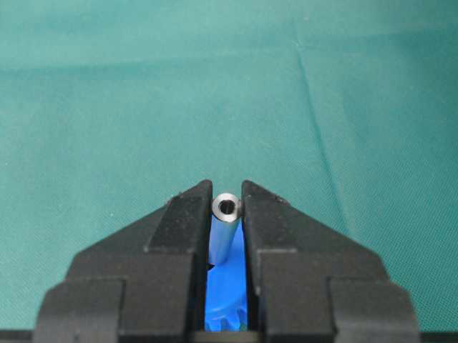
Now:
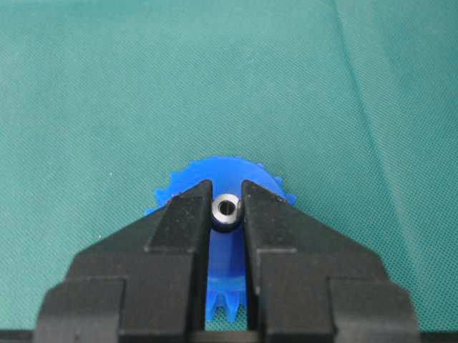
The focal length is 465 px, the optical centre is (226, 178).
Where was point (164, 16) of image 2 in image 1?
[158, 80]
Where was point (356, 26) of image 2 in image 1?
[320, 88]
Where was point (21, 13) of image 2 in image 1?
[37, 77]
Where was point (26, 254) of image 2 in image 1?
[39, 283]
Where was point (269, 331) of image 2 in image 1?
on the gripper
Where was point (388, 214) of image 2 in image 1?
hidden
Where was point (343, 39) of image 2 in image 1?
[310, 100]
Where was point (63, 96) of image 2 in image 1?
[72, 148]
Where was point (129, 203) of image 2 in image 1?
hidden
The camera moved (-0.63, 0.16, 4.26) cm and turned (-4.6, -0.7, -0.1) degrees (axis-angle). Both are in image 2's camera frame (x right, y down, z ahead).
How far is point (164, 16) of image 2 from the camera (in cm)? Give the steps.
Same point in image 1: (158, 80)
Lens distortion: small
Corrected for the turn = (158, 80) rotated by (4.6, 0.7, 0.1) degrees = (163, 40)
Disparity in y = 40 - 16 = 24 px
Pixels from centre = 40 - 178 = -138 px
Depth = (focal length × move down - pixels from centre × move ahead) / disparity = (465 × 0.16 - (-138) × 4.26) / 24 = (74.4 - (-587.88)) / 24 = 662.28 / 24 = 27.6 cm
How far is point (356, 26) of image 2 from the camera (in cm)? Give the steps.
Same point in image 1: (320, 88)
Lens distortion: small
Corrected for the turn = (320, 88) rotated by (4.6, 0.7, 0.1) degrees = (328, 48)
Disparity in x = 328 - 356 = -28 px
Pixels from centre = 328 - 226 = 102 px
Depth = (focal length × move right - pixels from centre × move ahead) / disparity = (465 × (-0.63) - 102 × 4.26) / (-28) = (-292.95 - 434.52) / (-28) = -727.47 / (-28) = 26.0 cm
